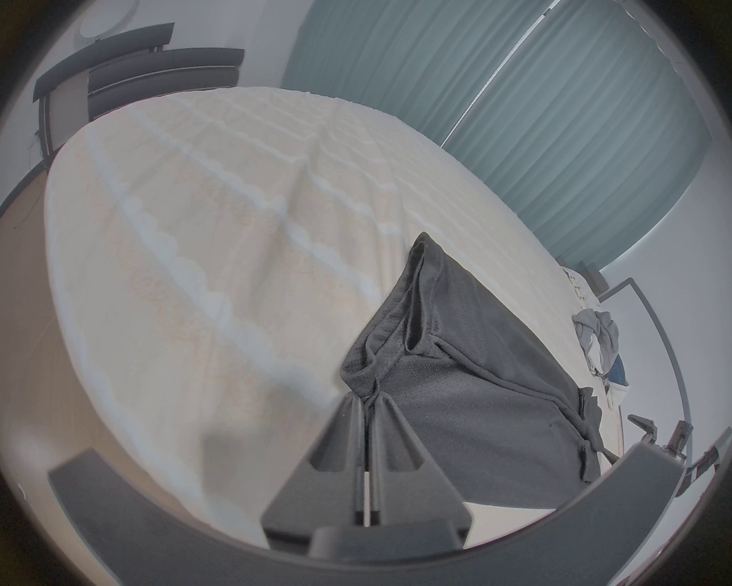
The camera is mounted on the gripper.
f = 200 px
Q: Compare the depth of the spot at [333, 296] and the spot at [405, 272]. Which is farther? Answer in a sentence.
A: The spot at [405, 272], it's more distant.
Q: Determine whether the spot at [438, 361] or the spot at [336, 353] is closer to the camera. Tell me briefly.
A: Should be the spot at [336, 353].
Q: How far does the spot at [376, 300] lie from the point of view of this shot (cm)? Round it. Answer in a sentence.
A: It's about 13 cm away.
Q: How far would I have to move to get from the spot at [336, 353] to the spot at [333, 296] in a straight line (cm)? Round it. Answer in a sentence.
A: My estimate is 3 cm.
Q: closer one? the spot at [305, 222] / the spot at [443, 121]
Tell me briefly.
A: Should be the spot at [305, 222].
